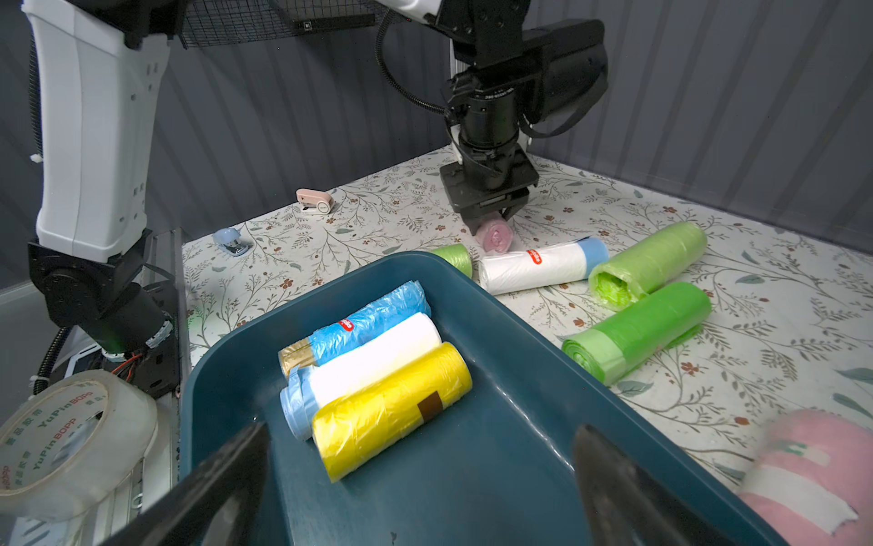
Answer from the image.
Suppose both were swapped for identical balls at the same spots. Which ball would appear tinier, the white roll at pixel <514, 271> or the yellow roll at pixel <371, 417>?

The white roll.

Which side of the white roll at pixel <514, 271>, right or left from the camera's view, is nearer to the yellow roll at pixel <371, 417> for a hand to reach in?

Left.

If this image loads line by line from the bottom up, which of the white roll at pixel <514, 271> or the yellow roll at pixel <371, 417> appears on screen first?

The yellow roll.

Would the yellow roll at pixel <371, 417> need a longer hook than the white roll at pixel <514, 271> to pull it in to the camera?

No.

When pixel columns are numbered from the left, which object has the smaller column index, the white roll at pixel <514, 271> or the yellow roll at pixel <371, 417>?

The yellow roll.

